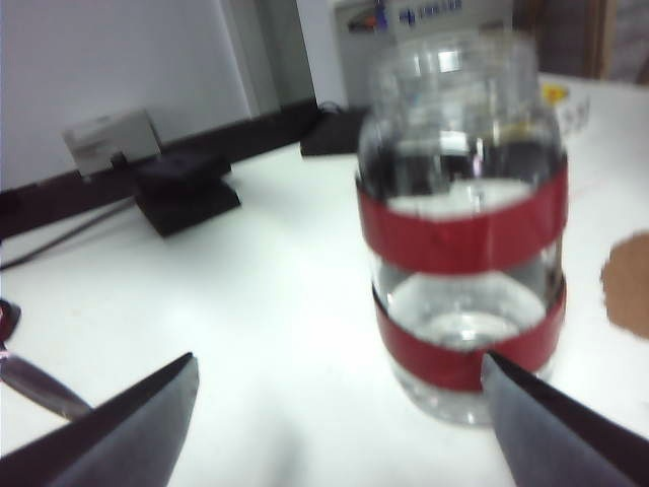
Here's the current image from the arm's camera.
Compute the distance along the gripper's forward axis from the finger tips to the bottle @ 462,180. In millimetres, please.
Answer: around 47 mm
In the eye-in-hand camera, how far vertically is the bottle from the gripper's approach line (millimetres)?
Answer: up 34 mm
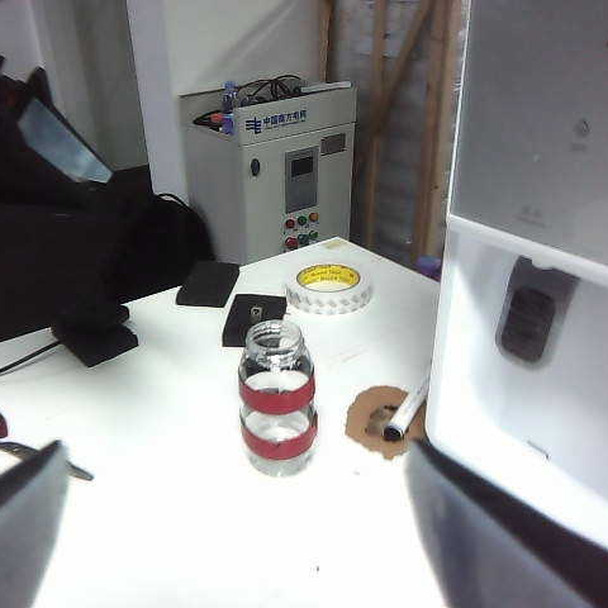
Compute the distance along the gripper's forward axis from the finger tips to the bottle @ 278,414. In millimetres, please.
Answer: around 281 mm
